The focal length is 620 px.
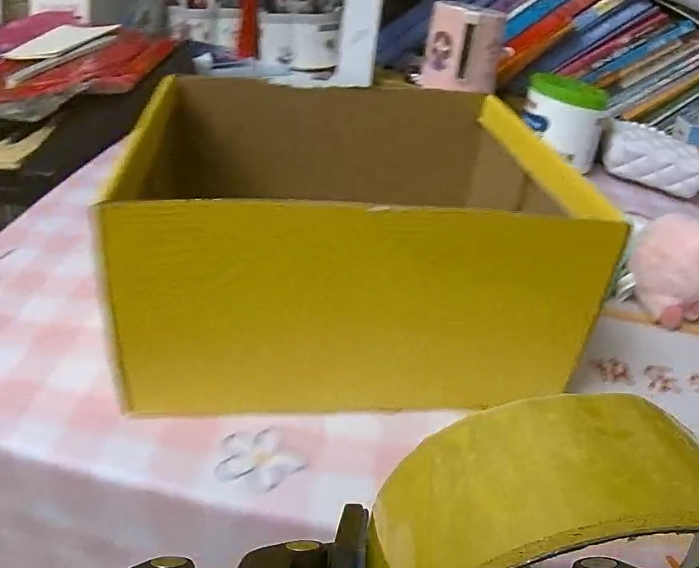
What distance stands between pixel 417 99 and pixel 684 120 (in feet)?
1.727

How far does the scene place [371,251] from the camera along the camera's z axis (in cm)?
26.5

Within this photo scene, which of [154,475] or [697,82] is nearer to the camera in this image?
[154,475]

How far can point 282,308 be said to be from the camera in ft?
0.906

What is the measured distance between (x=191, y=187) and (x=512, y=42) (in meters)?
0.532

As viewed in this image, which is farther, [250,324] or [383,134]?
[383,134]

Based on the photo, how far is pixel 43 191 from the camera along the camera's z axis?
547 mm

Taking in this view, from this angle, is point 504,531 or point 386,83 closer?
point 504,531

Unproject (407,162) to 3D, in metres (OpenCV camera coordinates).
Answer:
(0.044, -0.096, 0.478)

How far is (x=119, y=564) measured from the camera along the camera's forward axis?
0.303 metres

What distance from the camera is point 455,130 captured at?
1.535 ft

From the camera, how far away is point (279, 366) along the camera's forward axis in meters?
0.294

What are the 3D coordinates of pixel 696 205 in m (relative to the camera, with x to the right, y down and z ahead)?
(0.438, -0.112, 0.693)

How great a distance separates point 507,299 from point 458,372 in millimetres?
50

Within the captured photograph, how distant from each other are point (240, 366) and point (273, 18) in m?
0.762

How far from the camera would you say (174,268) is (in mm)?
257

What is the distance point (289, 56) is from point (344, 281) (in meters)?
0.751

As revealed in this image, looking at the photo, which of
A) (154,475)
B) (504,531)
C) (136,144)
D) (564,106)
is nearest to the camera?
(504,531)

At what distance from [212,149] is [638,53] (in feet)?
2.042

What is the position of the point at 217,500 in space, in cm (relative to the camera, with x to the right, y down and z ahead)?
(-6.2, 9.7, 26.4)

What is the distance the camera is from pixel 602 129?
0.725 meters

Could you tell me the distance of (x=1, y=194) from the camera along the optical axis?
0.554 m

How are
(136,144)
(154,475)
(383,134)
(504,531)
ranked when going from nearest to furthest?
(504,531)
(154,475)
(136,144)
(383,134)
